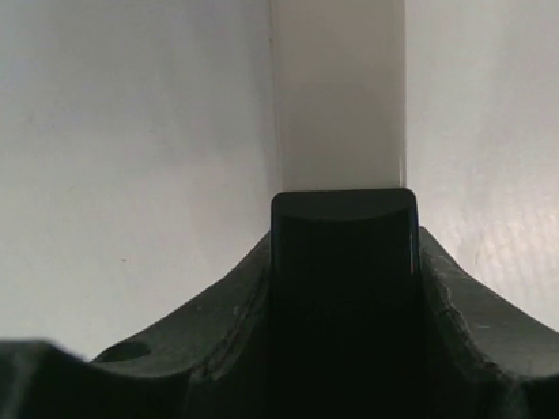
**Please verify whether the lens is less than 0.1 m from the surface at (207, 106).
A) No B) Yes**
A

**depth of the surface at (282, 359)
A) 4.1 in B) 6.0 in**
A

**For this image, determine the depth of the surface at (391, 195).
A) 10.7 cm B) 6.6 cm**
A

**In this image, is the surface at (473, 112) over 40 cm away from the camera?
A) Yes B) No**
B

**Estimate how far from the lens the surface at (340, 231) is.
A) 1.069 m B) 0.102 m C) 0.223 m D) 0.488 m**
B

